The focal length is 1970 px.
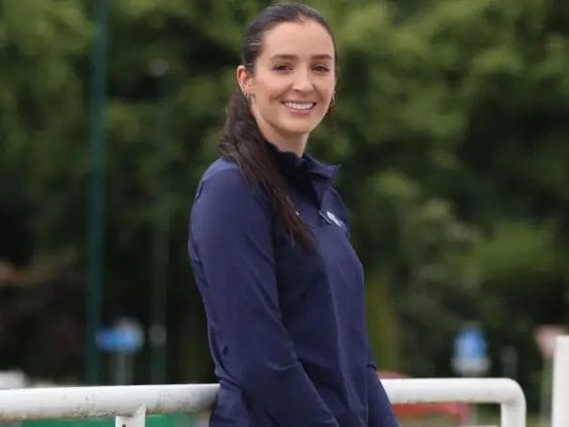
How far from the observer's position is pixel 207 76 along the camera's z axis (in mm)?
37819

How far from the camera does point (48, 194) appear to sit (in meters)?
38.9

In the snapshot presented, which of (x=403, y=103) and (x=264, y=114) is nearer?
(x=264, y=114)

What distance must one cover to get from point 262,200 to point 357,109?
3205 cm

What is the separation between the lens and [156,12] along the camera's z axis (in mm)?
37323

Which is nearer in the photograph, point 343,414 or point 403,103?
point 343,414

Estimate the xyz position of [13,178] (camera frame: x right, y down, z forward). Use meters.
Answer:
(-5.10, -0.65, 37.18)

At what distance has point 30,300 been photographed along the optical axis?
164 feet

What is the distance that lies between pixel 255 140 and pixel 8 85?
1181 inches

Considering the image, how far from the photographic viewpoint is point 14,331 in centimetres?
5022

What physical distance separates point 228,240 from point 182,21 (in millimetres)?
34427

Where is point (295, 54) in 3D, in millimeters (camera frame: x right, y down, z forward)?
(21, -308, 3816)

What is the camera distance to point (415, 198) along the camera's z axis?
121 feet

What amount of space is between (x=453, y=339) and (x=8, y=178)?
2270 cm

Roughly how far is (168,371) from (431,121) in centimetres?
1359

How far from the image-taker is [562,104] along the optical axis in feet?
111

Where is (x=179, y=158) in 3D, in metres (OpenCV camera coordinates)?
(-1.96, -1.02, 36.82)

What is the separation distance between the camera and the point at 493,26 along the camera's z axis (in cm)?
3445

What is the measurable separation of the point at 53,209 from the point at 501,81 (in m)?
10.5

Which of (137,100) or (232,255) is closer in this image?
(232,255)

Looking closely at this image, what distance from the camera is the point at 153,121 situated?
3707 centimetres
